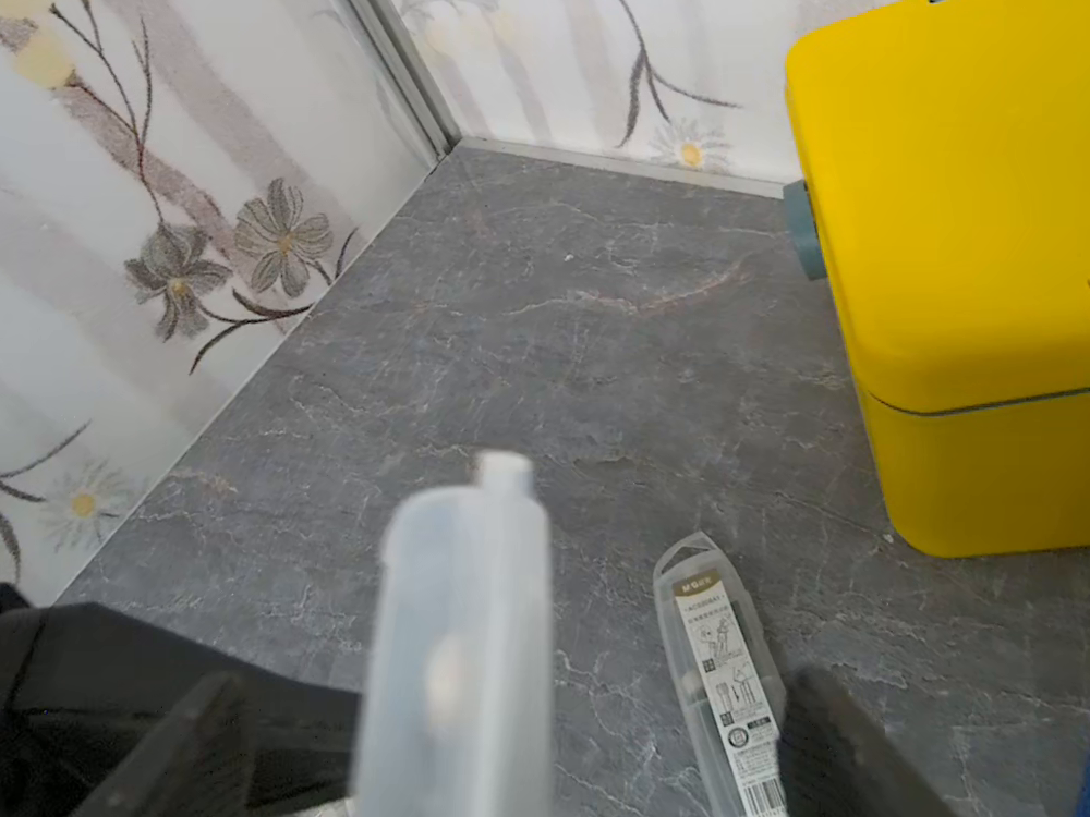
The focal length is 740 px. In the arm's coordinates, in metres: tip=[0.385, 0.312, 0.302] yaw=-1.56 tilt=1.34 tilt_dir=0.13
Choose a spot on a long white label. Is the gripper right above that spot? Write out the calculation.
Long white label: at (741, 710)
Where the gripper would land: below the image
Gap right in the image ≈ -0.006 m
Gap up in the image ≈ 0.099 m
Image right, in the arm's axes = (cos(yaw), sin(yaw)) = (cos(-1.56), sin(-1.56)) = (0.011, -1.000)
Image up, in the arm's axes = (-sin(yaw), cos(yaw)) = (1.000, 0.011)
Move = gap right × image right + gap up × image up = -0.006 × (0.011, -1.000) + 0.099 × (1.000, 0.011) = (0.099, 0.007) m
Target = tip + move = (0.385, 0.312) + (0.099, 0.007) = (0.484, 0.319) m
Length of the move = √(0.099² + 0.007²) = 0.099 m
Lined up (within 0.02 m)? 0.099 ≥ 0.02, so no
